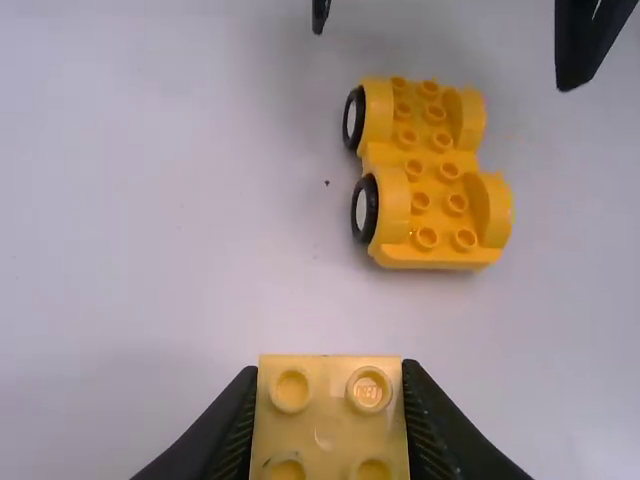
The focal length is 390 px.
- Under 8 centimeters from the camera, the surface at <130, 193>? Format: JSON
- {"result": false}
